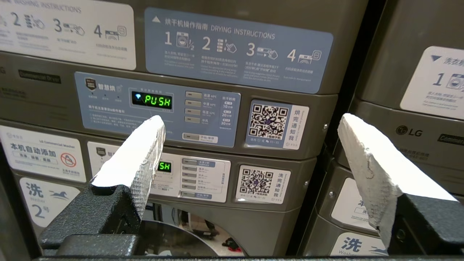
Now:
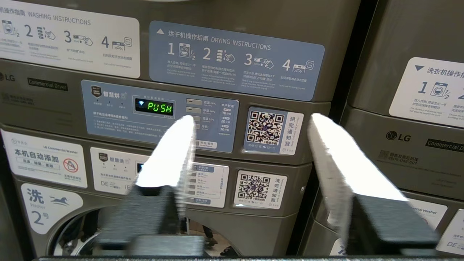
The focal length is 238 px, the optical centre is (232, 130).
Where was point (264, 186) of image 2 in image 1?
[266, 181]
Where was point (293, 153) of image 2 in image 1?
[297, 147]
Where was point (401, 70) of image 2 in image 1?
[415, 60]
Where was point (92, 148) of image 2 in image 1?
[89, 143]
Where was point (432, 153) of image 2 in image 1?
[444, 149]
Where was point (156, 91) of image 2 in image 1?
[154, 84]
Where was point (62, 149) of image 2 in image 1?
[58, 144]
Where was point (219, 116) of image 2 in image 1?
[220, 109]
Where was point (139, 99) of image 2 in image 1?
[136, 92]
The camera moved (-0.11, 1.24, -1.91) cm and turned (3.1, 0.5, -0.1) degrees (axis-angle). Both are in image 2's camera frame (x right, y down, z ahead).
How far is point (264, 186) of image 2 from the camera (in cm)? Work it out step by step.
In image 1: (266, 181)
Lens distortion: small
Corrected for the turn = (266, 181) rotated by (-3.1, -0.5, 0.1) degrees = (264, 195)
Shift in y = 195 - 186 = 9 px, too small to triangulate
Depth by eye ≈ 49.0 cm
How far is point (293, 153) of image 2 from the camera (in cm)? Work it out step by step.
In image 1: (297, 147)
Lens distortion: small
Corrected for the turn = (297, 147) rotated by (-3.1, -0.5, 0.1) degrees = (295, 160)
Shift in y = 160 - 153 = 7 px, too small to triangulate
Depth by eye ≈ 45.6 cm
